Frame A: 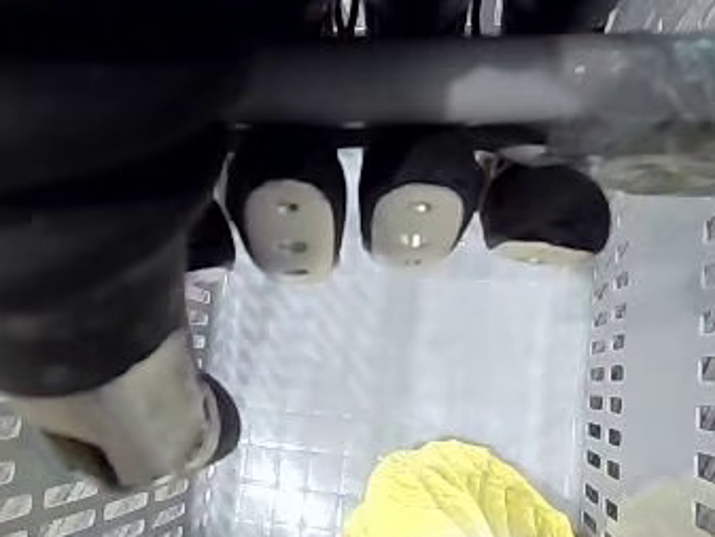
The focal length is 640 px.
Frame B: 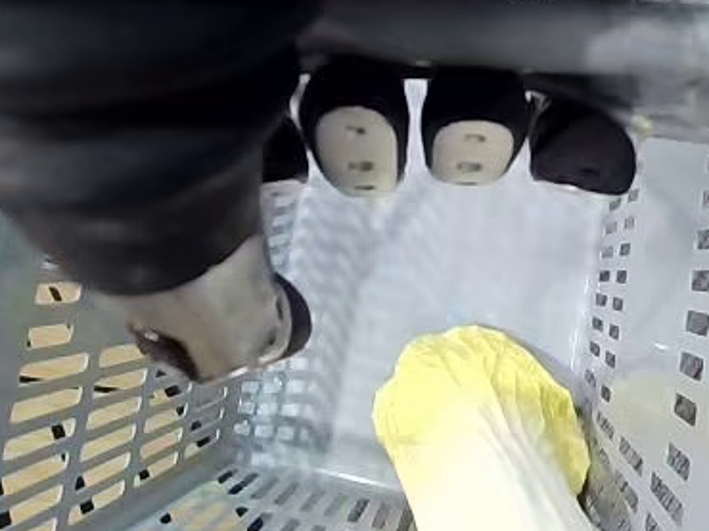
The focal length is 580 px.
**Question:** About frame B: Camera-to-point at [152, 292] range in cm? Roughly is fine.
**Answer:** 8 centimeters

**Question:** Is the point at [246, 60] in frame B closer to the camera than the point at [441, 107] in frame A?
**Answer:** yes

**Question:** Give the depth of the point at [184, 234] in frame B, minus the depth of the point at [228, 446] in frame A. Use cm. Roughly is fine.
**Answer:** -5 centimeters

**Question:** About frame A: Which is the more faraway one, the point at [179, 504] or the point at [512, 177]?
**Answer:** the point at [179, 504]

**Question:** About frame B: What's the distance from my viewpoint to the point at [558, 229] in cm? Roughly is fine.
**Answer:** 34 centimeters

